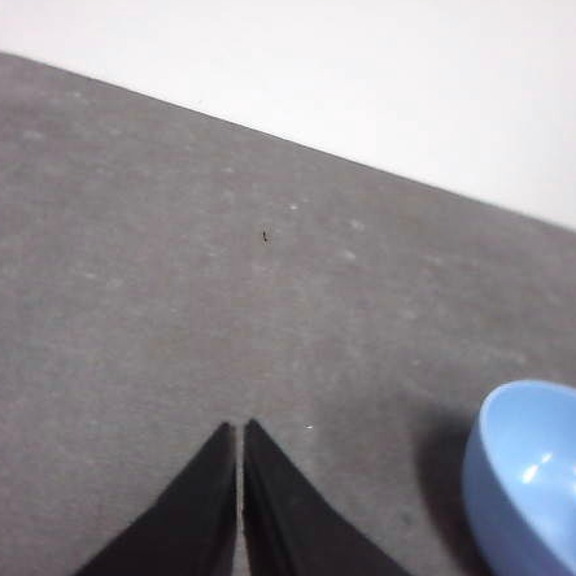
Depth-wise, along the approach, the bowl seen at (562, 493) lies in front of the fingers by 14.9 cm.
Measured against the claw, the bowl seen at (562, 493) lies right.
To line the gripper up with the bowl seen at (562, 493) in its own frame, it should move 16.7 cm right and 13.3 cm down.
